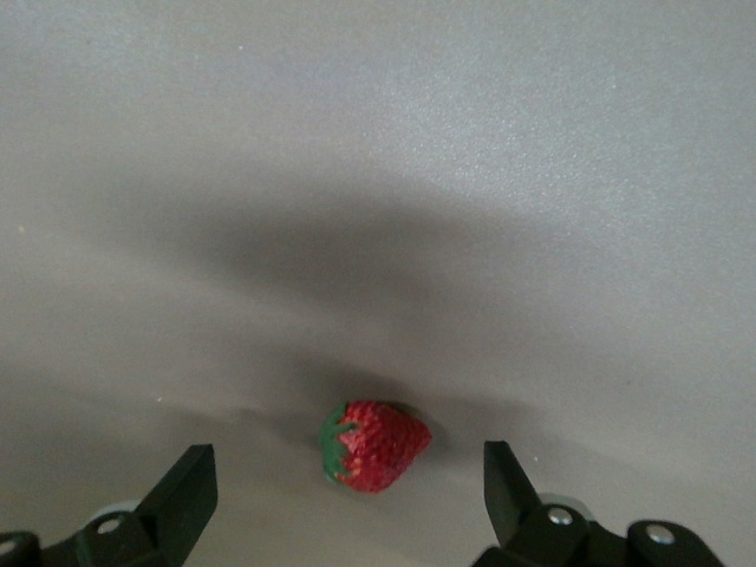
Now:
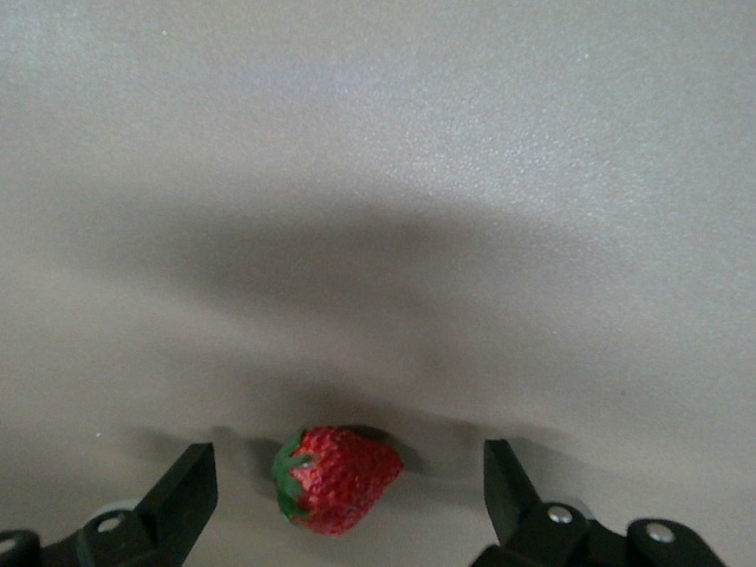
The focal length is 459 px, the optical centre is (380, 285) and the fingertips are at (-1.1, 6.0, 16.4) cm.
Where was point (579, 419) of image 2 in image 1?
[587, 404]
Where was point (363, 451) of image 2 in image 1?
[400, 423]
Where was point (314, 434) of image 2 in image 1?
[357, 406]
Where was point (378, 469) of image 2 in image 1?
[412, 439]
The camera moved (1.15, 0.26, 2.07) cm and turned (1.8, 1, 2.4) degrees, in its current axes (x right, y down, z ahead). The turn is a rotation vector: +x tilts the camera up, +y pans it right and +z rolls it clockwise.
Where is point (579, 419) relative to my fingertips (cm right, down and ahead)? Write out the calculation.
Same point in image 1: (587, 404)
Lens distortion: small
With the camera's turn undone = (587, 404) rotated by (-1.8, -1, -2.4) degrees = (584, 410)
Disparity in y = 410 - 419 = -9 px, too small to triangulate
Depth ≈ 14.5 cm
Right of the camera = (x - centre x) · depth / focal length = (579 - 380) · 14.5 / 459 = 6.3 cm
Down from the camera = (y - centre y) · depth / focal length = (419 - 285) · 14.5 / 459 = 4.2 cm
From the fingertips = (right, down, depth) - fingertips = (6.3, 4.2, 14.5) - (-1.1, 6.0, 16.4) = (7.4, -1.8, -1.9) cm
If I closed now, would that point be between the fingertips? no
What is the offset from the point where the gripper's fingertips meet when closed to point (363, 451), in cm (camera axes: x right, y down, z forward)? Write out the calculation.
Same point in image 1: (400, 423)
Lens distortion: small
With the camera's turn undone = (400, 423) rotated by (-1.8, -1, -2.4) degrees = (398, 438)
Disparity in x = 398 - 363 = 35 px
Pixels from centre = 398 - 380 = 18 px
Depth = (focal length · move right - pixels from centre · move ahead) / disparity = (459 · 1.15 - 18 · 2.07) / 35 = (527.85 - 37.26) / 35 = 490.59 / 35 = 14.0 cm
Right of the camera = (x - centre x) · depth / focal length = (363 - 380) · 14.0 / 459 = -0.5 cm
Down from the camera = (y - centre y) · depth / focal length = (451 - 285) · 14.0 / 459 = 5.1 cm
From the fingertips = (right, down, depth) - fingertips = (-0.5, 5.1, 14.0) - (-1.1, 6.0, 16.4) = (0.6, -0.9, -2.4) cm
If I closed now, would that point be between the fingertips? maybe
